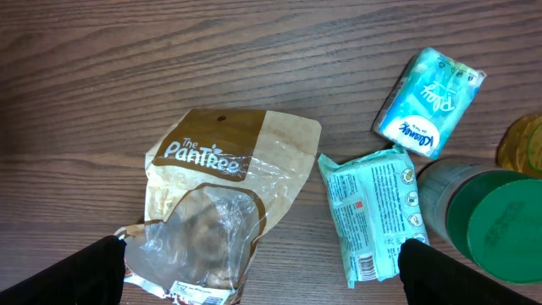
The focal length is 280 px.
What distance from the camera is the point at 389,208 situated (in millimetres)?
224

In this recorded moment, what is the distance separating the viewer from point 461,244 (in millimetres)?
173

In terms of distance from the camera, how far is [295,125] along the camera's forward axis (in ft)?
0.68

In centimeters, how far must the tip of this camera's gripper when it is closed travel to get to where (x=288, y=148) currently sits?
11.3

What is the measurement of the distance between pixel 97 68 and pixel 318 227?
260 millimetres

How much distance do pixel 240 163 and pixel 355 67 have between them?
0.13 metres

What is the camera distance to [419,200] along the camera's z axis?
229mm

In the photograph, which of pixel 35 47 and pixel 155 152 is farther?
pixel 35 47

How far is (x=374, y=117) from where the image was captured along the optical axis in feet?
0.80

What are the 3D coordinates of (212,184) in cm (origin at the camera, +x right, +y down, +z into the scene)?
(-4.3, 2.5, 21.1)

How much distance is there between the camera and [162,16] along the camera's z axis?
250 mm

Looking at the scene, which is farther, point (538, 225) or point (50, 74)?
point (50, 74)

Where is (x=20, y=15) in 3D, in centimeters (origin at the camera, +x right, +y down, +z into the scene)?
(-24.0, -13.1, 26.4)

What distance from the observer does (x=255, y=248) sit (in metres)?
0.24

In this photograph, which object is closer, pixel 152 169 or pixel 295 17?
pixel 152 169

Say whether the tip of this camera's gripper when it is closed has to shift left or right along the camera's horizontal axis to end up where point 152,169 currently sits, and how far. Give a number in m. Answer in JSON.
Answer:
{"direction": "left", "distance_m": 0.083}

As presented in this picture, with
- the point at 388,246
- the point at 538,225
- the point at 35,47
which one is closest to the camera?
the point at 538,225

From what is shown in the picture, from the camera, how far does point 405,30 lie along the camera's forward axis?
0.23 meters

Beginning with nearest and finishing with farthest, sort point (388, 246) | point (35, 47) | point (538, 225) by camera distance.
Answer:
point (538, 225)
point (388, 246)
point (35, 47)

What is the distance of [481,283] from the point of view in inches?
2.52

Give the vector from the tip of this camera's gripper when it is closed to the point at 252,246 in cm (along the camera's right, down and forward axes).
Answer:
(-1.3, 4.8, 14.5)

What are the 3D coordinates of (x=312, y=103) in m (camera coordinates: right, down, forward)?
(0.039, -0.043, 0.246)

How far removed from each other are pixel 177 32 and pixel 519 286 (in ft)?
1.27

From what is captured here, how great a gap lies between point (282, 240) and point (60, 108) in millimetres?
255

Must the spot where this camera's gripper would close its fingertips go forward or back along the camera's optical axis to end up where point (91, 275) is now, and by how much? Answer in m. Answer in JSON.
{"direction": "back", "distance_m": 0.018}

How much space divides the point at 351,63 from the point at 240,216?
16.1 cm

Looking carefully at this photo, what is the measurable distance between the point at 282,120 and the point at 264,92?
5.2cm
